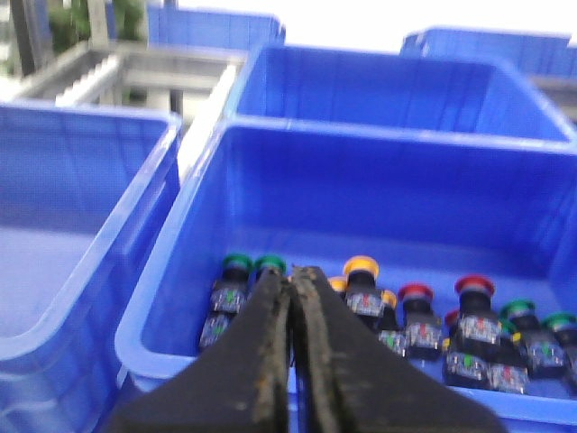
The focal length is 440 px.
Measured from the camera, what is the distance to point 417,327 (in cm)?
45.6

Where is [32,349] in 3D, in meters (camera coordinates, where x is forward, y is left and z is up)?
(0.265, 0.153, -0.091)

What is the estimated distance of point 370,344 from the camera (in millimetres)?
82

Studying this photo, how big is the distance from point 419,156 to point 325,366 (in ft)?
1.519

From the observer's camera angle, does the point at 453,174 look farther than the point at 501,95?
No

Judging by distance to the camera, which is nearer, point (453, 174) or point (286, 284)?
point (286, 284)

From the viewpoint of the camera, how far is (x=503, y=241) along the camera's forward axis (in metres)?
0.573

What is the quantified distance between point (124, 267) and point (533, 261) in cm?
49.4

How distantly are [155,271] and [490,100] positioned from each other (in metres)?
0.664

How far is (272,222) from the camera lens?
0.588 m

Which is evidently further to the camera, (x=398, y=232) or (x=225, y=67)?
(x=225, y=67)

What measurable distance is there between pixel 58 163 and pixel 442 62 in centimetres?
62.4

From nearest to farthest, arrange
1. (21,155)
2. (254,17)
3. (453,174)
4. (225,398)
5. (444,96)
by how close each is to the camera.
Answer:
(225,398) → (453,174) → (21,155) → (444,96) → (254,17)

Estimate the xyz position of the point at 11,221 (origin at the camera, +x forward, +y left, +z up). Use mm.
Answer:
(576, 359, -32)

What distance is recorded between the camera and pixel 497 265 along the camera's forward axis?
1.858ft

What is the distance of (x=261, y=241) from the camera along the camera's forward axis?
58.0 cm

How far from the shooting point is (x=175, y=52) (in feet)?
3.725

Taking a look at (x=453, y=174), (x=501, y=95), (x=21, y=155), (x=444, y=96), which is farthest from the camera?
(x=444, y=96)

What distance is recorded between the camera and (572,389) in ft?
1.390

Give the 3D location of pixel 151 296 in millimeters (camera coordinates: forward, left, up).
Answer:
(299, 92, -67)

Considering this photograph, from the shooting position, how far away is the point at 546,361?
428 mm

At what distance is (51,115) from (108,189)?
0.110 metres

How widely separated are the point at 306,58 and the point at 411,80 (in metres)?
0.192
